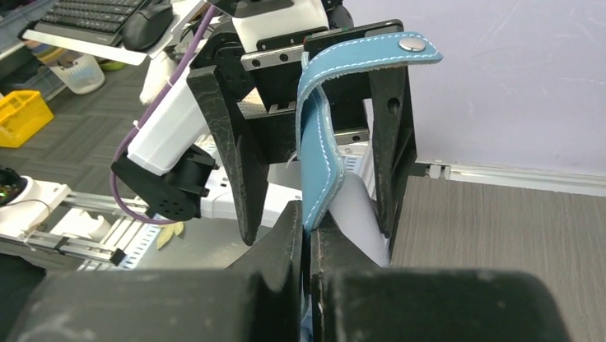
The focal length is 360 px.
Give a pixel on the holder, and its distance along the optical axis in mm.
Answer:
(323,157), 106 mm

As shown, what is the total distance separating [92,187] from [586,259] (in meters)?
2.439

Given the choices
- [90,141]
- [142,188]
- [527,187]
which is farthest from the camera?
[90,141]

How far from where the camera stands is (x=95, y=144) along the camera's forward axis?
2586 mm

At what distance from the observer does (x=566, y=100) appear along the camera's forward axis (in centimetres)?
58.6

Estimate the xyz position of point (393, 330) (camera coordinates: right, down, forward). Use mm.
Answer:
(8, 14, 31)

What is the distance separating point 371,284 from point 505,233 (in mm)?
654

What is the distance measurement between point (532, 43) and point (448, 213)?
30.9 cm

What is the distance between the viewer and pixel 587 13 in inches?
19.11

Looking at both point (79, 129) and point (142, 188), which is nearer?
point (142, 188)

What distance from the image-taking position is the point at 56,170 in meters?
2.455

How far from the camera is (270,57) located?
0.749 ft

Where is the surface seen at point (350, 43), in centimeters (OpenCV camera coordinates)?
(1.7, -4.7, 12.9)

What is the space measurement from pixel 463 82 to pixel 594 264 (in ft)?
1.163

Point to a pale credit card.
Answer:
(356, 222)

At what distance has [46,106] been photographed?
9.823ft

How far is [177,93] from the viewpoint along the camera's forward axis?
0.357 metres

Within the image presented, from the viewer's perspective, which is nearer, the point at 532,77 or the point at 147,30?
the point at 147,30

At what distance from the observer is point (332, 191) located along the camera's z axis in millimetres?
102
